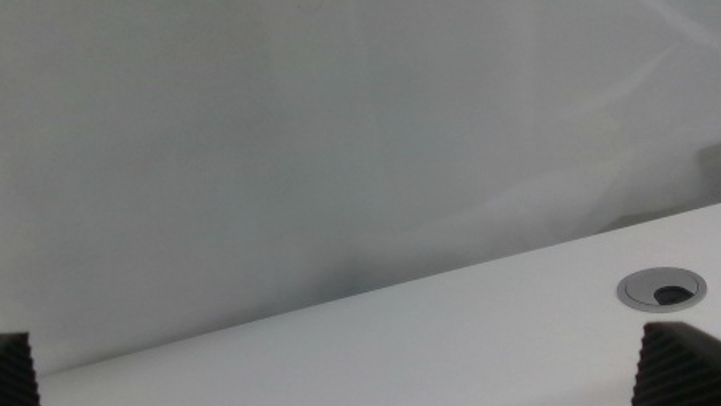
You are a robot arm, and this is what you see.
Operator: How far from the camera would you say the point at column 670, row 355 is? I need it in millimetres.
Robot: About 112 millimetres.
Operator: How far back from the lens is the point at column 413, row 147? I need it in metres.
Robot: Roughly 0.606 metres.
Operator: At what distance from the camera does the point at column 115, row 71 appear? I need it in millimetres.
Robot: 538 millimetres, roughly.
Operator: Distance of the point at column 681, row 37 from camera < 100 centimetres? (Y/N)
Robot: Y
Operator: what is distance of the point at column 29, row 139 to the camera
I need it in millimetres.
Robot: 543 millimetres.
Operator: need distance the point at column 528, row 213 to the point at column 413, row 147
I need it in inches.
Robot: That's roughly 4.9 inches.
